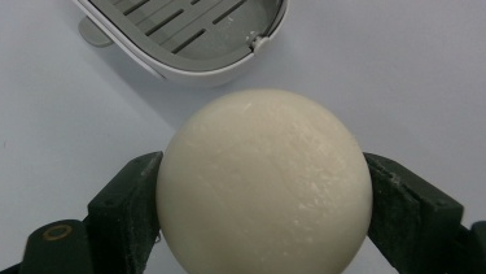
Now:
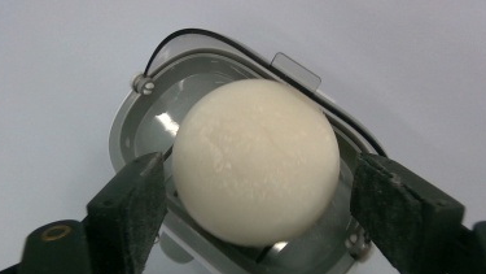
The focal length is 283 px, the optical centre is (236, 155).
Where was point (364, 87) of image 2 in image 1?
out of view
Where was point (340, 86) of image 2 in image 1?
out of view
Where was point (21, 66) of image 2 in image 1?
out of view
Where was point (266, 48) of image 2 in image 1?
out of view
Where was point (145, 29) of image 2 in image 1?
out of view
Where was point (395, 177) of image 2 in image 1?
on the gripper
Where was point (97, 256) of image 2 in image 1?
on the gripper
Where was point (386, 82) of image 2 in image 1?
out of view
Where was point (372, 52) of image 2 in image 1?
out of view
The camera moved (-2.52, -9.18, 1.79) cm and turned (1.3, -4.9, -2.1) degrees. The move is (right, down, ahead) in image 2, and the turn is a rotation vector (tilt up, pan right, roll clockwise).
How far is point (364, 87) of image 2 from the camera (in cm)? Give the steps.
Match in image 1: out of view, so can't triangulate
Depth by eye ~ 16.7 cm
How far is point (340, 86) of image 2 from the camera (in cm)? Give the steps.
Match in image 1: out of view, so can't triangulate
Depth by eye ~ 16.9 cm
